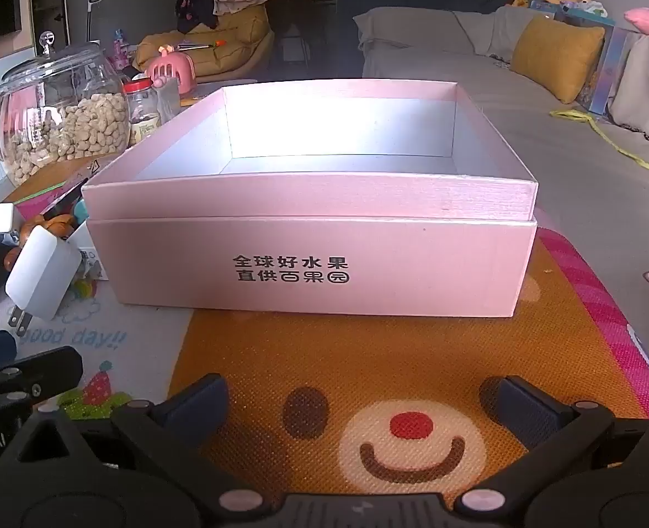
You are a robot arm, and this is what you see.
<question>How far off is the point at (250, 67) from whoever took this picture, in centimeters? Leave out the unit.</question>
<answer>185.1</answer>
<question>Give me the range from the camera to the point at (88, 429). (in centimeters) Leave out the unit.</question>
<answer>7.2</answer>
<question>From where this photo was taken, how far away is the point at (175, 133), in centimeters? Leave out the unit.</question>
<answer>25.5</answer>
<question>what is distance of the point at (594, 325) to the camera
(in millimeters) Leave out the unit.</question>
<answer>169</answer>
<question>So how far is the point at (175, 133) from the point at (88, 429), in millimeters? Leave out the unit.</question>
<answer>225</answer>
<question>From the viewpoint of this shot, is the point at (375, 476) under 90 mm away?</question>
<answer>No</answer>
